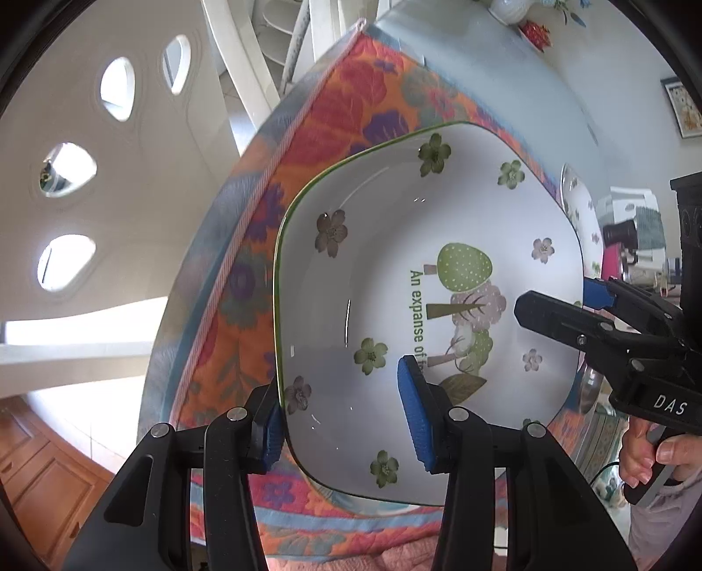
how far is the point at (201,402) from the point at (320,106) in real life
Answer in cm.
23.4 centimetres
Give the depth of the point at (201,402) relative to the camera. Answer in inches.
5.8 inches
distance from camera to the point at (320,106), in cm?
17.7 centimetres
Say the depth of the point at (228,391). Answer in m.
0.155 metres
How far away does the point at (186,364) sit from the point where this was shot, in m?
0.146 metres
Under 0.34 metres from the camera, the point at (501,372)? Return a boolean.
true
